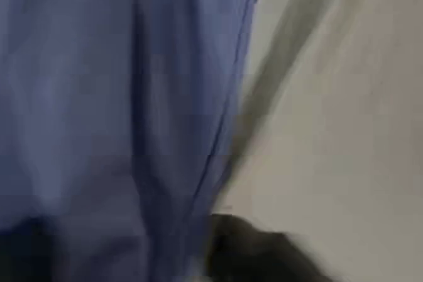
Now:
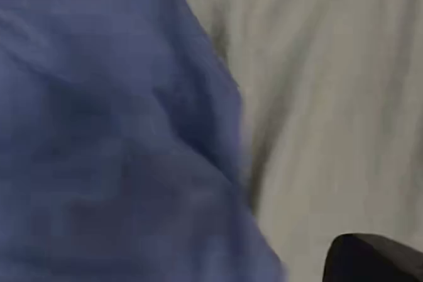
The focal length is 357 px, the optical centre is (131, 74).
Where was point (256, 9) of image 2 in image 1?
out of view
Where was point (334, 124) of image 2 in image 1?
out of view
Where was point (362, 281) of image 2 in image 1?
on the gripper
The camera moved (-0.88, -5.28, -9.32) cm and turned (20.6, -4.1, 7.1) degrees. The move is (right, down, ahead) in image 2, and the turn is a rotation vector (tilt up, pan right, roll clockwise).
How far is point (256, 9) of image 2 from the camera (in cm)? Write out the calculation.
Match in image 1: out of view, so can't triangulate
Depth by eye: about 26.9 cm
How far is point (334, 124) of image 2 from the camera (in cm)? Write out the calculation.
Match in image 1: out of view, so can't triangulate
Depth by eye: about 21.1 cm
